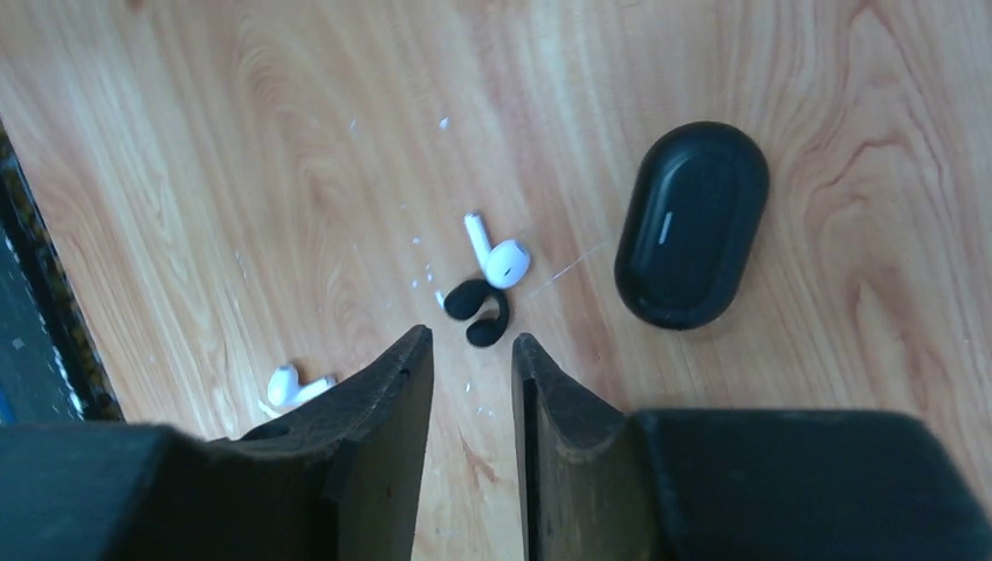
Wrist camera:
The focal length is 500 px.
A ruler laid along the black charging case would read about 6.4 cm.
The white earbud near <504, 260> is at a depth of 18.5 cm.
The vector from the black earbud near <466, 298> to the black charging case near <701, 189> has a length of 9.1 cm.
Width-wise, the black charging case comes in at 3.8 cm.
